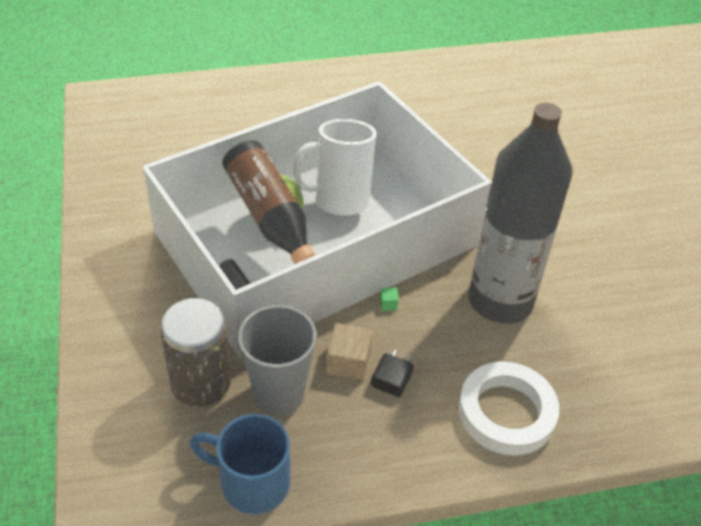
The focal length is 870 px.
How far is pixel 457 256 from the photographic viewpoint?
3.996 ft

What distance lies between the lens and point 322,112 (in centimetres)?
125.9

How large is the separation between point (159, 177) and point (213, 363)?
311 millimetres

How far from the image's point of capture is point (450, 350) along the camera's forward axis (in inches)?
43.58

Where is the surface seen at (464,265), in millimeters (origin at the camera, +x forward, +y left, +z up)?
(1207, -157, -3)

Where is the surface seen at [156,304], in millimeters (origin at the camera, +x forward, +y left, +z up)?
(1136, 254, -55)

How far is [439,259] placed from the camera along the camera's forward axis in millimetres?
1200

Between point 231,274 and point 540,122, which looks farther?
point 231,274

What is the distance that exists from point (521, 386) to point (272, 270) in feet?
1.184

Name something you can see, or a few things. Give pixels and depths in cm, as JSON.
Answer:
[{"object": "block", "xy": [349, 351], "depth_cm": 104.9}, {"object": "cup", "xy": [278, 346], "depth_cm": 103.5}, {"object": "bottle", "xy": [267, 198], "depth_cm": 111.0}]

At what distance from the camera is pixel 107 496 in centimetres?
95.1

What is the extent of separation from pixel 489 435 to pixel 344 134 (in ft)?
1.543

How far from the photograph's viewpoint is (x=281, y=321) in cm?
100.8

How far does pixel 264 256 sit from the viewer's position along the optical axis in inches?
47.19

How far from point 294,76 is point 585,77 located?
511mm

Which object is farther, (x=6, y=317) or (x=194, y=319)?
(x=6, y=317)

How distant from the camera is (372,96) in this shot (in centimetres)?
129.7

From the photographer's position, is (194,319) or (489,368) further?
(489,368)
